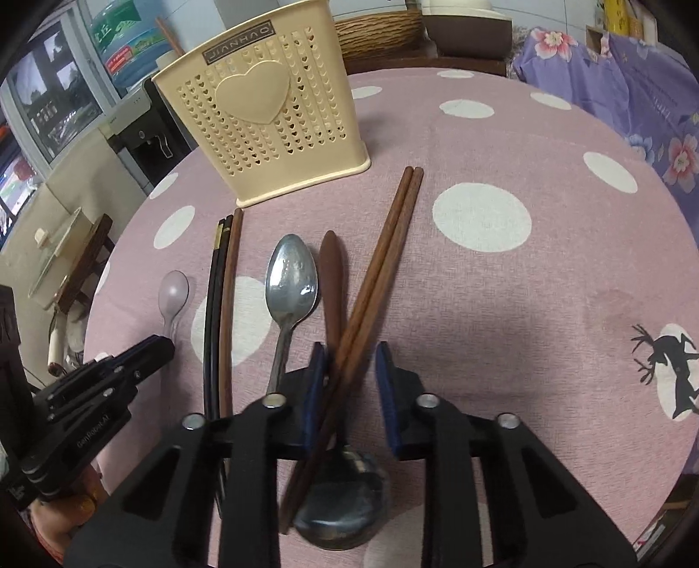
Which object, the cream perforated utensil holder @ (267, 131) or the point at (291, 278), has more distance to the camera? the cream perforated utensil holder @ (267, 131)
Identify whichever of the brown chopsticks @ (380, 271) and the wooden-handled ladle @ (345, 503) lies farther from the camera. the brown chopsticks
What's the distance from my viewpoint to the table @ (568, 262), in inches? around 5 inches
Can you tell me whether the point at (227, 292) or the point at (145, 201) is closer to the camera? the point at (227, 292)
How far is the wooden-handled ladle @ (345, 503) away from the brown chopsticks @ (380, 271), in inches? around 5 inches
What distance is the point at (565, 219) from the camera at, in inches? around 6 inches
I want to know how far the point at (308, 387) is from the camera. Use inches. around 4 inches
